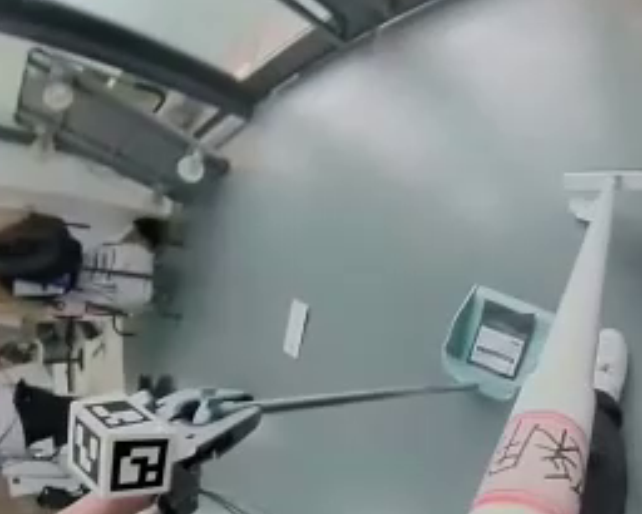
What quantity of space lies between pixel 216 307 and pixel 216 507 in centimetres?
108.4

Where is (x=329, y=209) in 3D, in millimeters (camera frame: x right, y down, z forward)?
(30, -178, 1510)

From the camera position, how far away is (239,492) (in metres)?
1.717

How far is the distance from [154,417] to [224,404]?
0.095 metres

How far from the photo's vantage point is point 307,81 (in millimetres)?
1848

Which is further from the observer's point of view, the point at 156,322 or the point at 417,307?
the point at 156,322

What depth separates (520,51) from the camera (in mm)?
1051

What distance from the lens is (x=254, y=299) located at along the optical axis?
5.874 feet

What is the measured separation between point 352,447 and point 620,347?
93.3 cm

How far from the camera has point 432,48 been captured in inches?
51.90

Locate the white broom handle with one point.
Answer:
(527,482)

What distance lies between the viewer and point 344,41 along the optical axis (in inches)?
63.75

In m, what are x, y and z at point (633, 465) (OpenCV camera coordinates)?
(0.675, 0.441, 0.553)

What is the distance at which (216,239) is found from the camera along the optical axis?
7.137 feet

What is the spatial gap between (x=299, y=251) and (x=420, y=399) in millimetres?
793

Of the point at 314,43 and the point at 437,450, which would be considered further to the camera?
the point at 314,43

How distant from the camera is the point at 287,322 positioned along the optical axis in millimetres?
1579

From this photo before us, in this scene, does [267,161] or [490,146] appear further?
[267,161]
